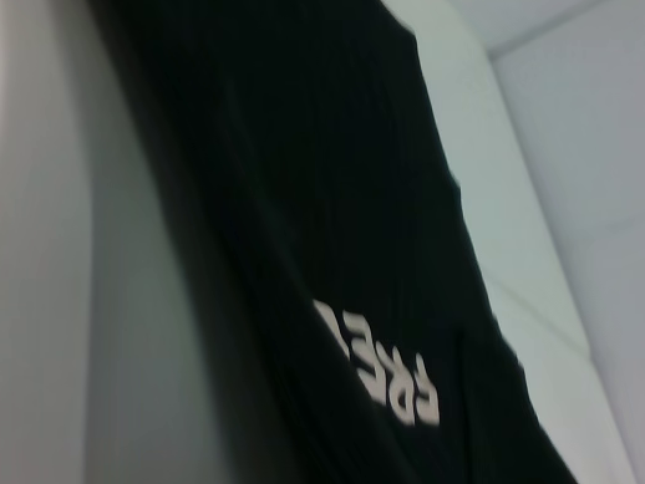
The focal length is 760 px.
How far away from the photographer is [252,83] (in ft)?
1.499

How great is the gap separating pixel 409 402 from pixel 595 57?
2.986ft

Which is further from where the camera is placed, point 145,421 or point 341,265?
point 341,265

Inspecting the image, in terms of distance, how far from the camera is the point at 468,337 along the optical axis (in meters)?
0.608

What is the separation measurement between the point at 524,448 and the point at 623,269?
1.839ft

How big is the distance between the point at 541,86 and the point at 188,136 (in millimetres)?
988

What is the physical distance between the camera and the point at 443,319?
22.98 inches

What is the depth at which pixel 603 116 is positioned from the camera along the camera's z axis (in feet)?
3.828

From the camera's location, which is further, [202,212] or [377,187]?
[377,187]

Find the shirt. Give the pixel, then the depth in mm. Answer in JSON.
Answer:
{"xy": [316, 208], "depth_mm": 470}

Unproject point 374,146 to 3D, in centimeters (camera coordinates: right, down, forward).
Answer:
(4.1, -7.6, 60.3)

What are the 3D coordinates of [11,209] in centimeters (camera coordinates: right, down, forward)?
(-10.6, -1.1, 25.8)

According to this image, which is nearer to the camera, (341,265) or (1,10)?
(1,10)

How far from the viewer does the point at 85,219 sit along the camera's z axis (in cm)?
28.9

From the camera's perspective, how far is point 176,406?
28.8cm

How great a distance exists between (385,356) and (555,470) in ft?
0.729

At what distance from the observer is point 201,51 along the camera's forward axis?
16.16 inches

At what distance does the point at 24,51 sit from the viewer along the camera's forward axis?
29.9 centimetres
